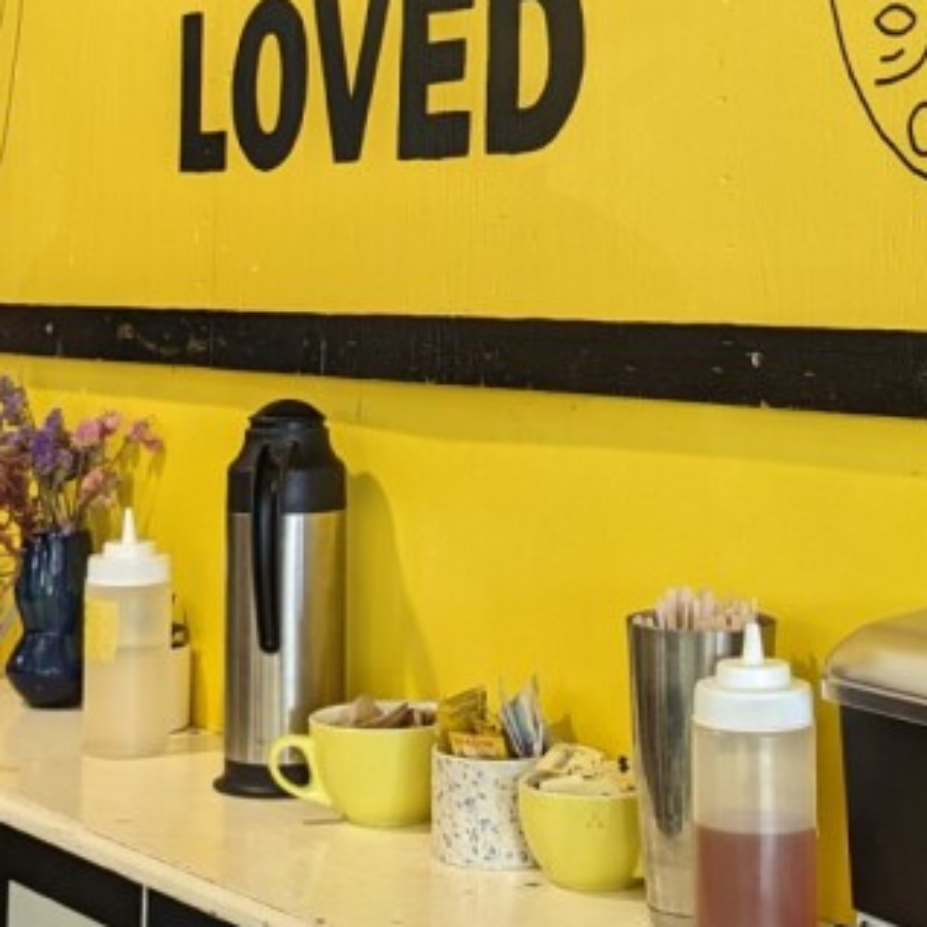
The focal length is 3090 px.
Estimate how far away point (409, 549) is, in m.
2.40
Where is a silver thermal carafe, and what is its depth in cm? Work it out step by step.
Pixel: (281, 590)
Endpoints: (263, 794), (298, 403)
Apparent size = sqrt((298 - 263)^2 + (794 - 403)^2) = 393 px
Physical size: about 30.4 cm
Depth = focal length * physical size / apparent size = 3090 * 30.4 / 393 = 239.0 cm
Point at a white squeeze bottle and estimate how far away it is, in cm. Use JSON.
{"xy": [753, 823], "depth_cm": 184.3}
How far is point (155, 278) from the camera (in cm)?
274.5
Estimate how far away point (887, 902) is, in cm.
180.2
